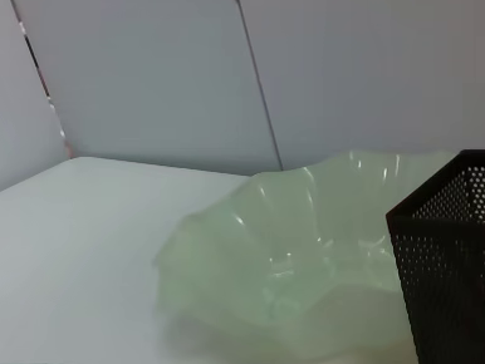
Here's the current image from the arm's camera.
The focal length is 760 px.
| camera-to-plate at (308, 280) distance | 52 cm |
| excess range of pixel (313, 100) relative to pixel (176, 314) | 14 cm |
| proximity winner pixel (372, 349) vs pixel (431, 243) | pixel (431, 243) |
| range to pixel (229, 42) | 71 cm |
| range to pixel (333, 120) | 66 cm |
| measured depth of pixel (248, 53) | 70 cm |
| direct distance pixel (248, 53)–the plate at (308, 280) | 26 cm |
